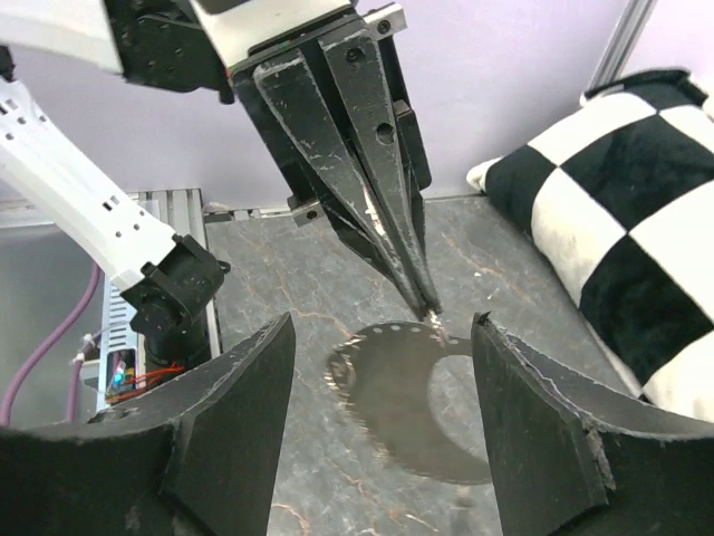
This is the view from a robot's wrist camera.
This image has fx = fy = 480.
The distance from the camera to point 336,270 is 702mm.
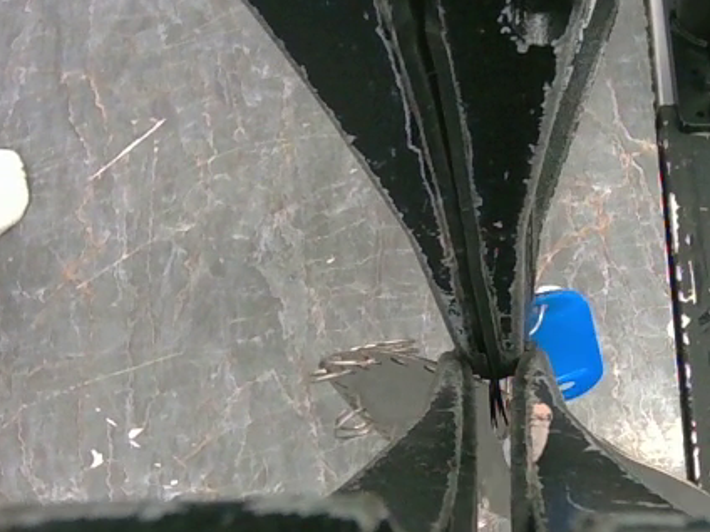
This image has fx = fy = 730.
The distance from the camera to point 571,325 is 166mm.
